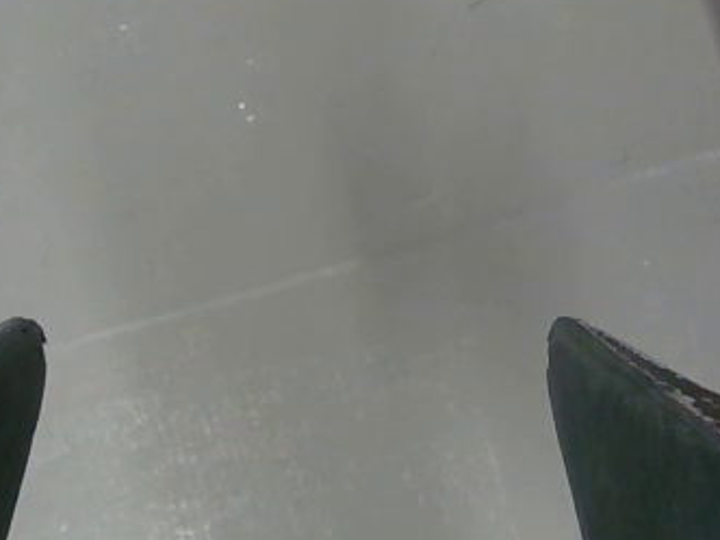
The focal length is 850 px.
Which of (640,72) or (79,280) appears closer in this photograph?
(640,72)

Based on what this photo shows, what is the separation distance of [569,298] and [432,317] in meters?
0.042

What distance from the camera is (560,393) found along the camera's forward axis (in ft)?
0.479

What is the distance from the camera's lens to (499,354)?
0.267 m

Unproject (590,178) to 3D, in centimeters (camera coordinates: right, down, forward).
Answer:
(6.9, -2.7, 25.6)

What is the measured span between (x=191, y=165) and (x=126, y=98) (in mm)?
35

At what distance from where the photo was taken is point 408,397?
0.275 metres

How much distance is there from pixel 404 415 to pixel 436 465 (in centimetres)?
1.8

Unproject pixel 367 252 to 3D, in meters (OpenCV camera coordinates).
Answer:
(0.002, -0.006, 0.275)

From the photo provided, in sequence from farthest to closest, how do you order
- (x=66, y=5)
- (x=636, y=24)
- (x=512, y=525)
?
(x=66, y=5)
(x=512, y=525)
(x=636, y=24)

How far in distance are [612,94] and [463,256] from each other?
66 mm

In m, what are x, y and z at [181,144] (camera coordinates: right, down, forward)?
(-0.062, -0.043, 0.288)

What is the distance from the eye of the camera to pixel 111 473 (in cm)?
30.4

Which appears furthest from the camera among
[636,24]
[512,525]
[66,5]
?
[66,5]

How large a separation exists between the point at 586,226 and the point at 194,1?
14.9 cm

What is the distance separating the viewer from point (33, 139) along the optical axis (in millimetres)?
303

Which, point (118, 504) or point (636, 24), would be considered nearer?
point (636, 24)

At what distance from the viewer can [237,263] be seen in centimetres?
28.6

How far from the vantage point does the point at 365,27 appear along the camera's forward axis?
26.9cm

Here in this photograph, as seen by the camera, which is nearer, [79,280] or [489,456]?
[489,456]

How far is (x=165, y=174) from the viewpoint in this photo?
0.953 feet

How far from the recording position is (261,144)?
281 millimetres

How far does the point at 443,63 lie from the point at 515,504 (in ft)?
0.453
